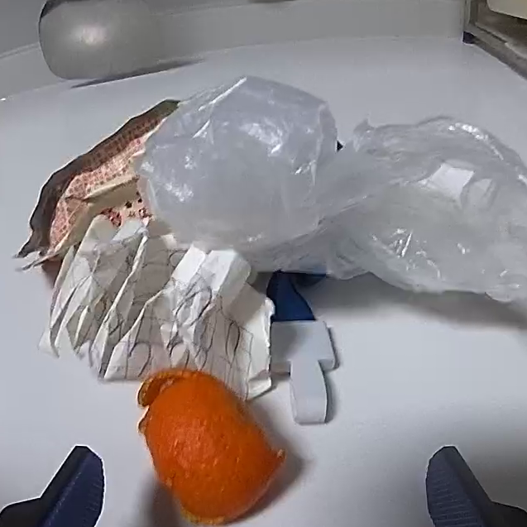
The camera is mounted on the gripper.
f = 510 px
From the viewpoint of this photo, the orange peel at 211,450 is 12 centimetres away.
The orange peel at 211,450 is approximately 3 centimetres in width.
Measured in 3D, the distance from the printed wrapper at 87,181 to the orange peel at 211,450 is 12 centimetres.
Measured along its longest side, the orange peel at 211,450 is about 4 centimetres.
The camera sees the printed wrapper at 87,181 at a depth of 18 centimetres.
